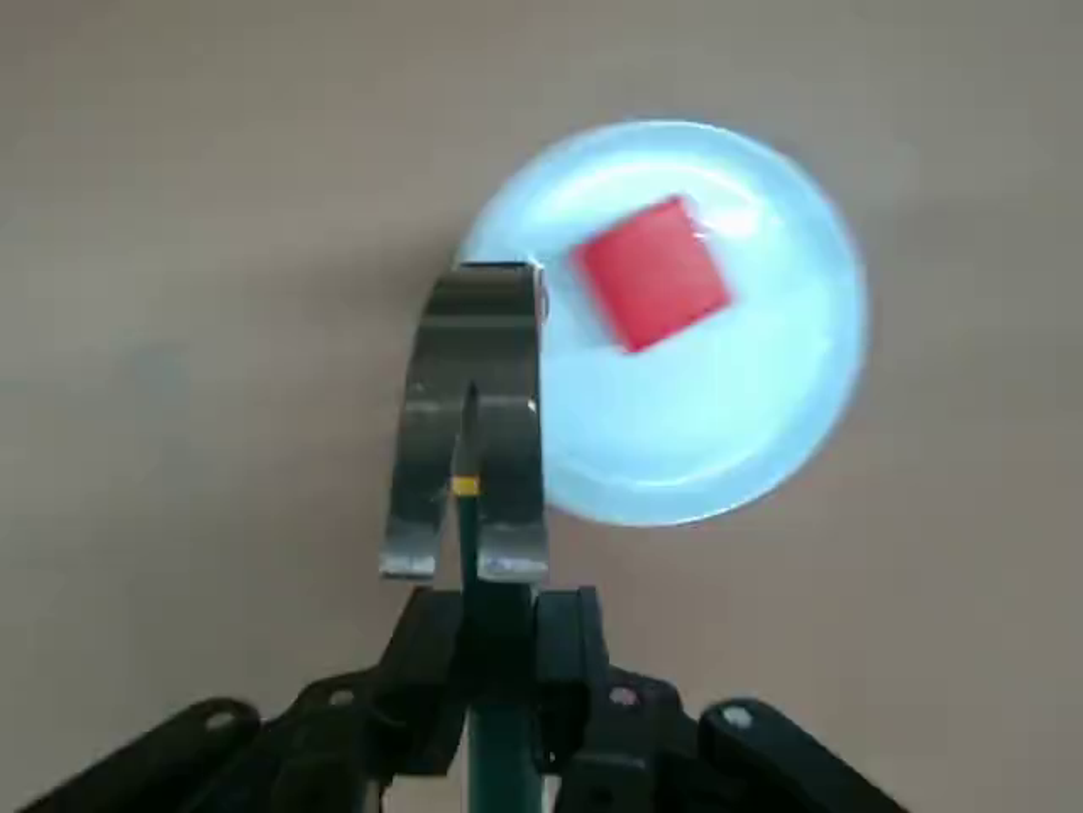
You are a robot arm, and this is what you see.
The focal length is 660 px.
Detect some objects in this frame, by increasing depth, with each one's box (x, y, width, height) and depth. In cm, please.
1. red cube: [575, 196, 156, 156]; 27.7 cm
2. light blue plate: [460, 122, 406, 403]; 32.3 cm

